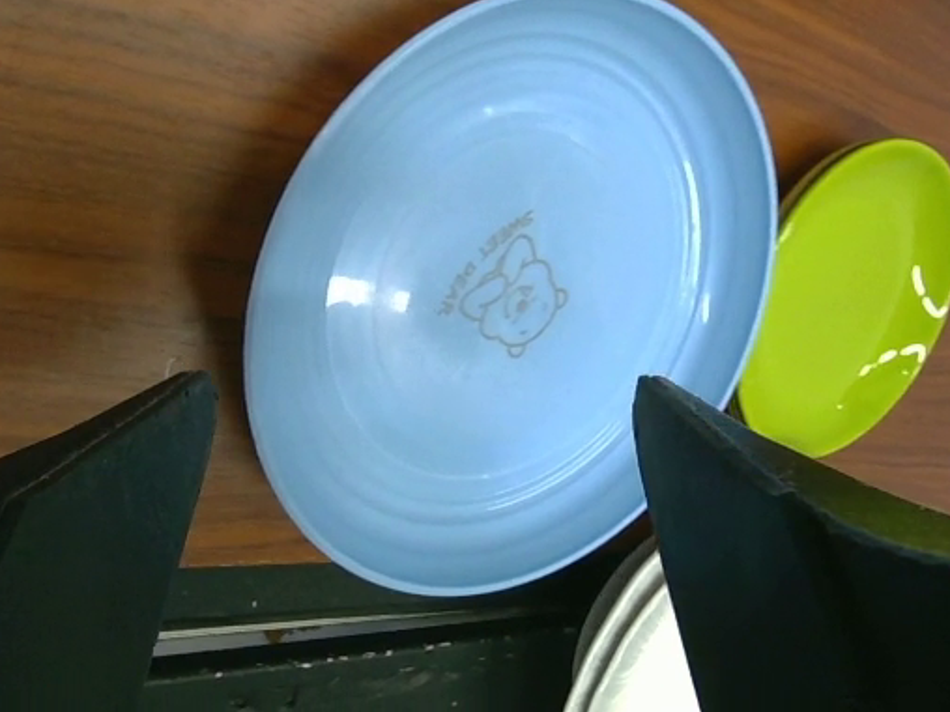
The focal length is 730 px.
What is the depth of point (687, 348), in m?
0.284
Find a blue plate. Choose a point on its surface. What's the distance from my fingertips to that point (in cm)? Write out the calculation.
Where the fingertips would meet: pixel (422, 392), depth ≈ 14.8 cm
Blue plate: pixel (507, 284), depth ≈ 24.2 cm
Forward = object depth - fingertip depth = 24.2 - 14.8 = 9.4 cm
Right of the fingertips ≈ 2.3 cm
Down from the fingertips ≈ -2.0 cm
Straight-line distance = √(forward² + right² + down²) = √(9.4² + 2.3² + (-2.0)²) = 9.9 cm
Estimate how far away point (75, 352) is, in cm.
18.4
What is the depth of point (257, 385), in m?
0.183
